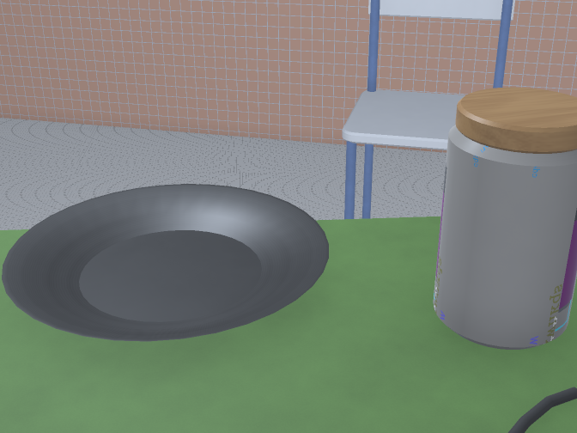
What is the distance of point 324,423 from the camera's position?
0.412 meters

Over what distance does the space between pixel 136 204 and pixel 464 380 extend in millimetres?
309

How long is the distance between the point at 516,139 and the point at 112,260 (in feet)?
1.008

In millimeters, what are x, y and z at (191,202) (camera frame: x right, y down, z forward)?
(-81, -12, 632)

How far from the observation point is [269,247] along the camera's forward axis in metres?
0.576

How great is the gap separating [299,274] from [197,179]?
243.2 centimetres

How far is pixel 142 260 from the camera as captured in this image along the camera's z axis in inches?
22.32

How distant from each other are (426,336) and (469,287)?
48mm

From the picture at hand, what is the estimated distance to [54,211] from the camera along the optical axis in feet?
8.785

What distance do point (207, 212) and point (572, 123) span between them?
30.9cm

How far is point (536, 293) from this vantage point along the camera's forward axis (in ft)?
1.466

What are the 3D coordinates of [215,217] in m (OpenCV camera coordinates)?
(-0.059, 0.001, 0.619)

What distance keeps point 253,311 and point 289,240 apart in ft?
0.339

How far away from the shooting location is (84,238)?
0.587 metres

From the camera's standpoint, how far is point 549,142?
409 mm

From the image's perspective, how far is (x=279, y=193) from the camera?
2803 mm

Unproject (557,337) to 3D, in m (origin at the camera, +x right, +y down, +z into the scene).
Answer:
(0.167, 0.075, 0.472)

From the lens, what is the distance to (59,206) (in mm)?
2716
